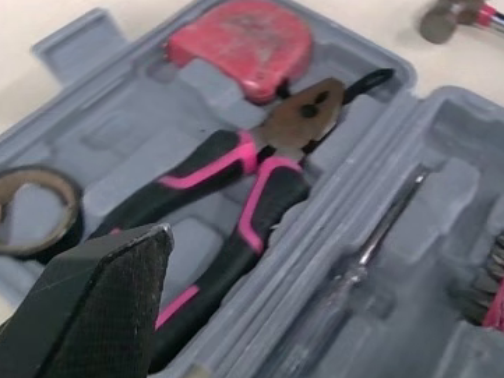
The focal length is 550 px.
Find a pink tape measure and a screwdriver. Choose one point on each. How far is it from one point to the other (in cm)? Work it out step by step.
Pink tape measure: at (240, 34), depth ~ 27.4 cm
Screwdriver: at (344, 283), depth ~ 21.3 cm
Gap across the image ~ 12.5 cm
Depth gap = 27.4 - 21.3 = 6.1 cm
Straight-line distance = sqrt(gap across the image**2 + depth gap**2) = sqrt(12.5**2 + 6.1**2) = 13.9 cm
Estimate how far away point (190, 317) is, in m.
0.194
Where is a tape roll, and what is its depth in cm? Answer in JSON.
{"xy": [20, 207], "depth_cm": 21.2}
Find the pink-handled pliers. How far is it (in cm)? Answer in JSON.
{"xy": [235, 175], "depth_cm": 23.4}
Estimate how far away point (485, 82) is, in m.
0.312
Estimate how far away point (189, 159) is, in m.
0.233
